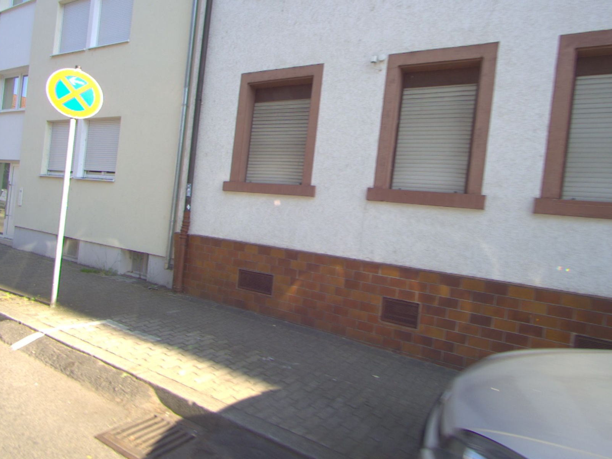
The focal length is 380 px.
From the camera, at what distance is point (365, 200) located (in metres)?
4.97

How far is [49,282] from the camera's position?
6.58 meters

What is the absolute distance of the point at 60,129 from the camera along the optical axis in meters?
9.37

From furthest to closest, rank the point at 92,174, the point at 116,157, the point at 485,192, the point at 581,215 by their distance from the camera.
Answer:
1. the point at 92,174
2. the point at 116,157
3. the point at 485,192
4. the point at 581,215

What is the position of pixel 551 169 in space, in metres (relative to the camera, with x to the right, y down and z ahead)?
(2.60, -0.62, 3.85)

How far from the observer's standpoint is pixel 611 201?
3715 mm

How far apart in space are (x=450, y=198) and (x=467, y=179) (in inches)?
12.3

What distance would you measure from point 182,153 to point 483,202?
5147mm

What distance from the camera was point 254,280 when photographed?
5794 millimetres

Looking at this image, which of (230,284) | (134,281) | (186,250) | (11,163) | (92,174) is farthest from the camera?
(11,163)

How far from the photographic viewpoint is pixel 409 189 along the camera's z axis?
479 cm

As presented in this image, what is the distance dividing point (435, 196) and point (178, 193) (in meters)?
4.55

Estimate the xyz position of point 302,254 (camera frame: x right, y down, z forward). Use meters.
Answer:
(-0.04, 0.34, 5.34)

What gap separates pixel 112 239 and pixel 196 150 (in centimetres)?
290

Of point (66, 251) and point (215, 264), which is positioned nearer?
point (215, 264)

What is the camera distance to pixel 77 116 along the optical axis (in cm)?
513

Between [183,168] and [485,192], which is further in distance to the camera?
[183,168]

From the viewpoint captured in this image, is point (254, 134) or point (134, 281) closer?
point (254, 134)

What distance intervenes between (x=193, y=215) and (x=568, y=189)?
5.45 meters

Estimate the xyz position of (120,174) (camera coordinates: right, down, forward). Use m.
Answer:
(-3.73, -1.06, 7.90)

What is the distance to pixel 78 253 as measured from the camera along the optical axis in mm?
8558

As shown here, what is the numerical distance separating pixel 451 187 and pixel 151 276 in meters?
5.57

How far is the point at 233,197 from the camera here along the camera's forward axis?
20.3ft
